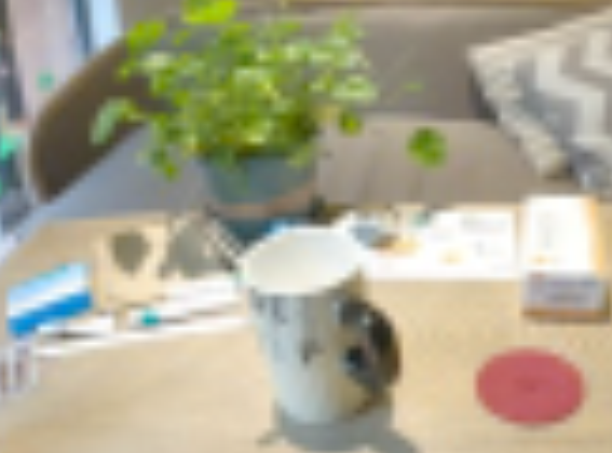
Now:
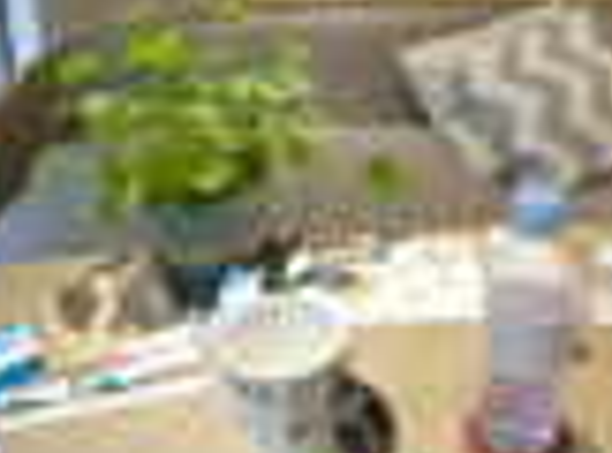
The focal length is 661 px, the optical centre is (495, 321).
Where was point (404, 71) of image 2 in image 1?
[472, 69]
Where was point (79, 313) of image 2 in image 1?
[130, 257]
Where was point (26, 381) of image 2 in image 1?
[72, 314]
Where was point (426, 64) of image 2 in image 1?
[494, 62]
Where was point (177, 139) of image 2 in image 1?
[231, 98]
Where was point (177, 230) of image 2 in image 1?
[228, 184]
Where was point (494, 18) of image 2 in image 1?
[562, 19]
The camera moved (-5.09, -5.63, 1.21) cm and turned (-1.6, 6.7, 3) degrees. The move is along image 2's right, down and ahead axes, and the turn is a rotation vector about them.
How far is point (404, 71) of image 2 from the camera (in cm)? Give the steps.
Same point in image 1: (472, 69)
Lens distortion: too large to triangulate
Depth ≈ 151.1 cm
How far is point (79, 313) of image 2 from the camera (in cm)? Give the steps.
Same point in image 1: (130, 257)
Lens distortion: too large to triangulate
Depth ≈ 57.9 cm
